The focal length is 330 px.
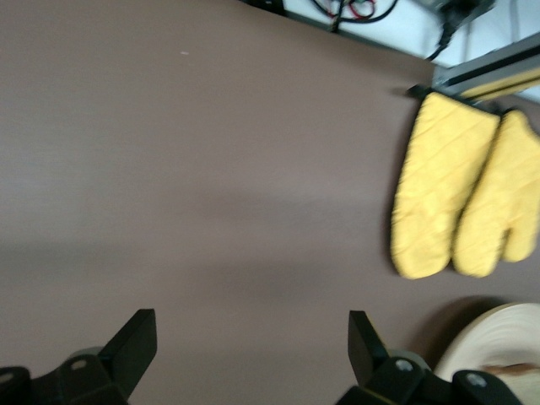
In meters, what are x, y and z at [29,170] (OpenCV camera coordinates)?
(-0.210, -0.031, 0.281)

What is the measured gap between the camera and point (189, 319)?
329 mm

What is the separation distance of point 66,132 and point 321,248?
0.280 meters

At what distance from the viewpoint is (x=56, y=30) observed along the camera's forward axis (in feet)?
0.930

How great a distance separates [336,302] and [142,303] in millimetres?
214

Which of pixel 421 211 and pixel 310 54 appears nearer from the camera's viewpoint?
pixel 310 54

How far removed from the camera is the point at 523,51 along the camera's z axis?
321mm

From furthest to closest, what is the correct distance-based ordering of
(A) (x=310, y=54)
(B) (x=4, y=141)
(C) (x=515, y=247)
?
(C) (x=515, y=247)
(A) (x=310, y=54)
(B) (x=4, y=141)

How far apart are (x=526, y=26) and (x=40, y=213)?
650mm

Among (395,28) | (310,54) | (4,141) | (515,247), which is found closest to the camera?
(4,141)

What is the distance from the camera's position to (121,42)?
0.985ft

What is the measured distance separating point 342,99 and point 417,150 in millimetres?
111

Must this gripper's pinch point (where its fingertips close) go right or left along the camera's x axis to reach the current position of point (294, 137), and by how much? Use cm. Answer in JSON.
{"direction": "right", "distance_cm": 3.4}

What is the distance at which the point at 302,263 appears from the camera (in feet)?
1.211

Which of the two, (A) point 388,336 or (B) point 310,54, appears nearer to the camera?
(B) point 310,54

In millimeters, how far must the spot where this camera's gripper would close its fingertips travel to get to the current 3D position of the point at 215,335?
195

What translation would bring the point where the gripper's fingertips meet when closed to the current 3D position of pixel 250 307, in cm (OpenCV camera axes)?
(-1.4, 4.7, 18.6)

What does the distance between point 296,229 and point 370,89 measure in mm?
190

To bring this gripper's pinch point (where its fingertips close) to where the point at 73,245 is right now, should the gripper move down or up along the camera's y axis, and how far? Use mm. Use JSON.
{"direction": "up", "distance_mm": 26}

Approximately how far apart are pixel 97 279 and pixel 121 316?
4.2 cm

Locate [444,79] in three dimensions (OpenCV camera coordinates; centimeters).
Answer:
(21.9, -16.1, 41.3)

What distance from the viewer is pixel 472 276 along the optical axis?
45.6 cm

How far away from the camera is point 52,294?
289mm

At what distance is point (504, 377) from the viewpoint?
485mm

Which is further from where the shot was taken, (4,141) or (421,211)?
(421,211)

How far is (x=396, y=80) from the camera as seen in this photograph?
40.1cm

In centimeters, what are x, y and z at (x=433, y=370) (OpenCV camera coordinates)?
(21.7, 22.3, 43.8)
